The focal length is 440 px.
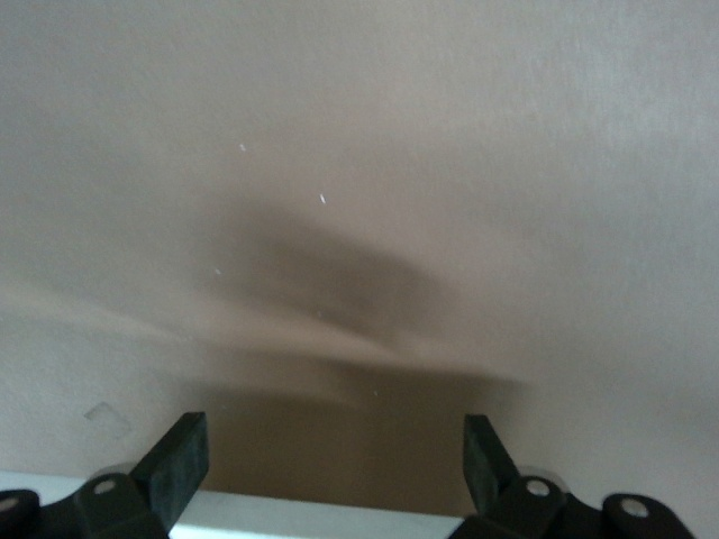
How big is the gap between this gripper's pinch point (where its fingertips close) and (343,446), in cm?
7.9

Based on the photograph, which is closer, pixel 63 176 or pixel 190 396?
pixel 63 176

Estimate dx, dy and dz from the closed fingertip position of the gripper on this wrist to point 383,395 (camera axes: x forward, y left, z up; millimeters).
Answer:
(52, -21, 2)

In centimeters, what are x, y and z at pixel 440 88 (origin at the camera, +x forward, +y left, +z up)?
(14.7, -2.6, 6.3)

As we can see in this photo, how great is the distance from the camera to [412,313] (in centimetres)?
19.1

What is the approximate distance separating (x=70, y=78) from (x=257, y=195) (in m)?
0.077

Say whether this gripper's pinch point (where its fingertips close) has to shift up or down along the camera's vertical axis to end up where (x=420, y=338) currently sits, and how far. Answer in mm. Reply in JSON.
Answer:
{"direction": "up", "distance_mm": 33}

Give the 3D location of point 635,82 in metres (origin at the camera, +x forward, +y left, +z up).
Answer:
(0.141, -0.089, 0.063)

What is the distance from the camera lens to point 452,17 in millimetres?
137

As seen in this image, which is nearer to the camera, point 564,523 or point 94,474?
point 564,523

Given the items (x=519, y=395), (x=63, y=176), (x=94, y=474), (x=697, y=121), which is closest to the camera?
(x=697, y=121)

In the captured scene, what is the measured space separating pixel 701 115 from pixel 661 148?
1.4 cm

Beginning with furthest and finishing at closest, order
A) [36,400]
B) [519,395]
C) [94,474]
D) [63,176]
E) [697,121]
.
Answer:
[94,474]
[36,400]
[519,395]
[63,176]
[697,121]

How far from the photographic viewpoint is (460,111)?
15.0cm

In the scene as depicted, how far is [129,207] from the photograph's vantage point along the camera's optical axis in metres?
0.178

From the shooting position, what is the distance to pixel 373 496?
0.255 metres

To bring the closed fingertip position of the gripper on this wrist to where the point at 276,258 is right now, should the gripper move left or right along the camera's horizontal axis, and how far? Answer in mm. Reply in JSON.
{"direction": "left", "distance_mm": 26}

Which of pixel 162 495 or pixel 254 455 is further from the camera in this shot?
pixel 254 455

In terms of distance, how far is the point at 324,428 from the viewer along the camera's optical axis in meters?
0.231

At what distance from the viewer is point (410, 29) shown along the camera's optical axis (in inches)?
5.50

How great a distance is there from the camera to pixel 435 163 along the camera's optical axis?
159 millimetres

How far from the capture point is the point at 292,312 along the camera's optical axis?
197 millimetres

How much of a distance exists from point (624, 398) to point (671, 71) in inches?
5.59

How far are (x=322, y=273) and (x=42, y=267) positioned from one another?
129mm

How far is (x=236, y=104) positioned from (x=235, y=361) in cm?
12.0

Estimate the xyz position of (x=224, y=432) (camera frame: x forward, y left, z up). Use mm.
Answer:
(239, 77, -88)

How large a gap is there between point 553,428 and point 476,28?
7.26 inches
